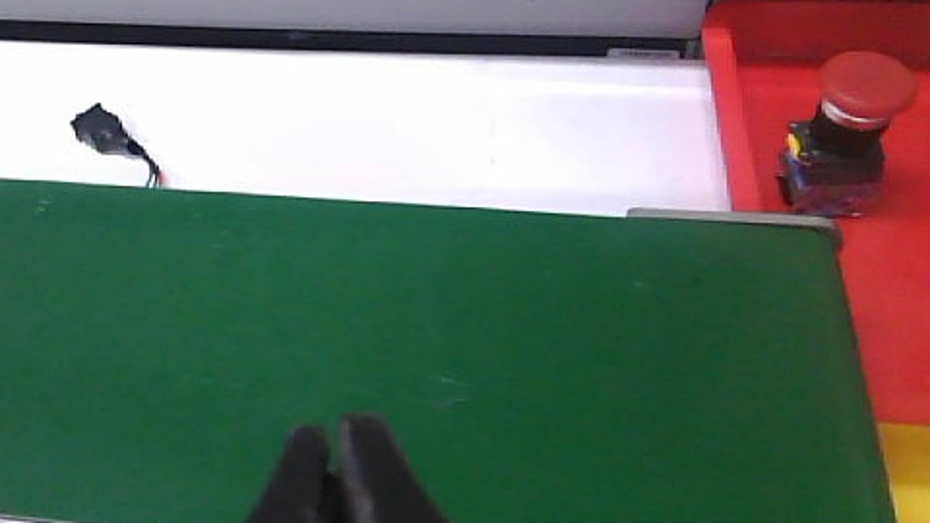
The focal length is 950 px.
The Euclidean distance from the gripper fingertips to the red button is thirty-six centimetres.
